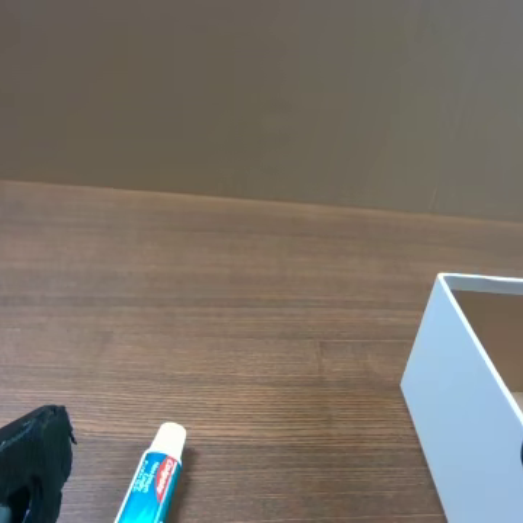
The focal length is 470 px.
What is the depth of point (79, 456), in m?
0.270
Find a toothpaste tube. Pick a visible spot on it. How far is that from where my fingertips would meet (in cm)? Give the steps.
Where the fingertips would meet: pixel (295, 429), depth ≈ 9.5 cm
Toothpaste tube: pixel (161, 481), depth ≈ 24.4 cm
Forward = object depth - fingertip depth = 24.4 - 9.5 = 14.9 cm
Right of the fingertips ≈ -7.1 cm
Down from the fingertips ≈ 8.0 cm
Distance = √(forward² + right² + down²) = √(14.9² + (-7.1)² + 8.0²) = 18.3 cm
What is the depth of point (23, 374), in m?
0.317
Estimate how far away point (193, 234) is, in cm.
51.6
